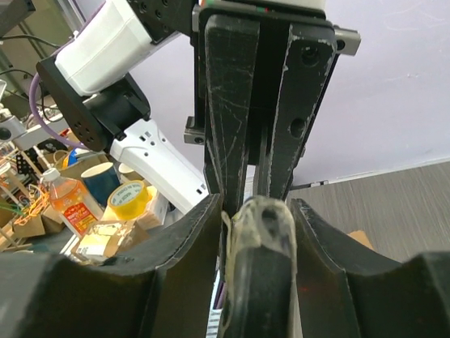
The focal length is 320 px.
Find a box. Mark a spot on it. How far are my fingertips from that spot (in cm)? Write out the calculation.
Where the fingertips would meet: pixel (254, 205), depth ≈ 14.9 cm
Box: pixel (107, 239), depth ≈ 60.7 cm
Forward = object depth − fingertip depth = 60.7 − 14.9 = 45.8 cm
Right of the fingertips ≈ -29.2 cm
Down from the fingertips ≈ 12.2 cm
Total distance = √(forward² + right² + down²) = √(45.8² + (-29.2)² + 12.2²) = 55.7 cm
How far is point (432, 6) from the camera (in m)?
0.547
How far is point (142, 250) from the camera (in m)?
0.082
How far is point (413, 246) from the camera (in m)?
0.504
